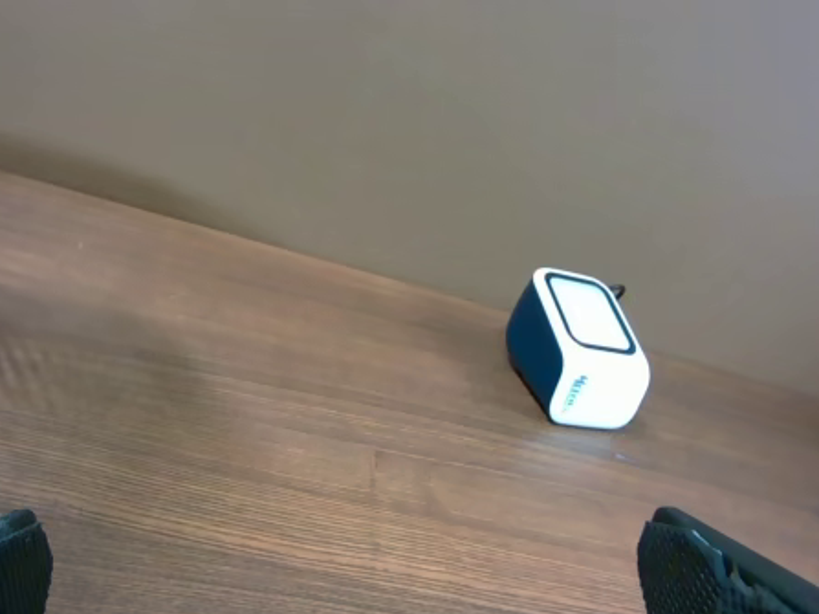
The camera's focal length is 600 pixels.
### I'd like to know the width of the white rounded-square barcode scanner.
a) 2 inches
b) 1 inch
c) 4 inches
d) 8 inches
c) 4 inches

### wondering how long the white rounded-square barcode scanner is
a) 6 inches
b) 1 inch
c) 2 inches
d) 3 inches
a) 6 inches

